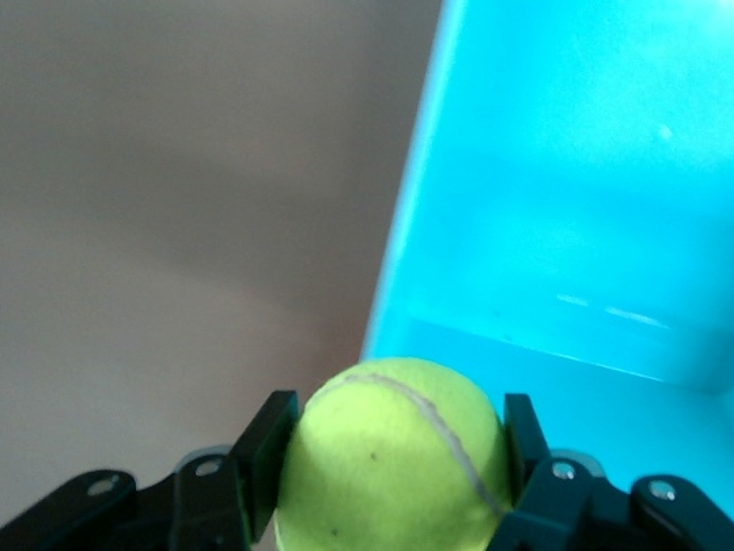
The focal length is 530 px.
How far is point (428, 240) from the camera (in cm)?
31.1
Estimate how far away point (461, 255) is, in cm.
31.3
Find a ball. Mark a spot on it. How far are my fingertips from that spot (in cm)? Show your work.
Where the fingertips would meet: pixel (403, 418), depth ≈ 16.4 cm
Ball: pixel (396, 456), depth ≈ 12.4 cm
Forward = object depth − fingertip depth = 12.4 − 16.4 = -4.0 cm
Right of the fingertips ≈ 0.1 cm
Down from the fingertips ≈ -0.5 cm
Total distance = √(forward² + right² + down²) = √((-4.0)² + 0.1² + (-0.5)²) = 4.0 cm
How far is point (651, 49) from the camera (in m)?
0.265
